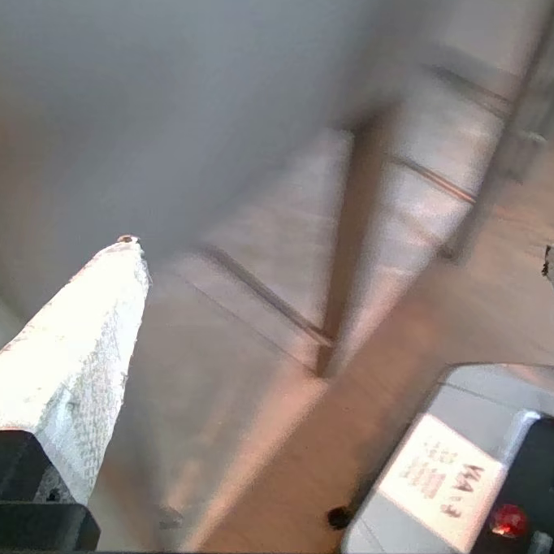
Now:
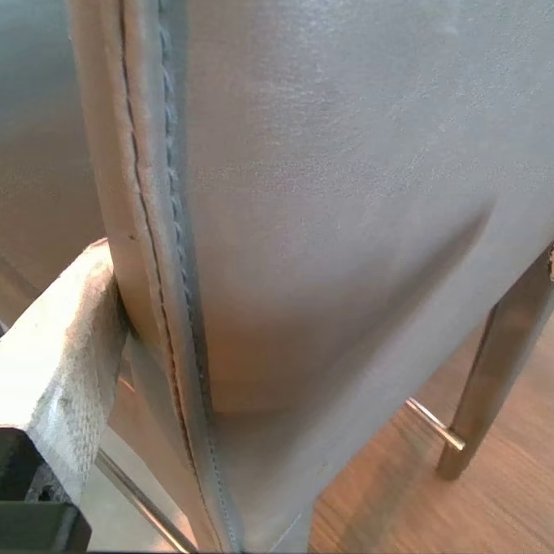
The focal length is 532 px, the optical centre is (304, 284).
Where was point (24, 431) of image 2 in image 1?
on the gripper
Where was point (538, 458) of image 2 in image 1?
hidden
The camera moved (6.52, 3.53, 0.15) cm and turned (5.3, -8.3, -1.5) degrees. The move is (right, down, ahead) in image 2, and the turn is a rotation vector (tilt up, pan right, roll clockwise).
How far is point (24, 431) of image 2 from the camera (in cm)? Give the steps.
Match in image 1: it moves with the camera, so can't triangulate
Estimated depth ≈ 7.8 cm
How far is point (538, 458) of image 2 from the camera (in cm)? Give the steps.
Match in image 1: hidden, so can't triangulate
Estimated depth ≈ 77.5 cm
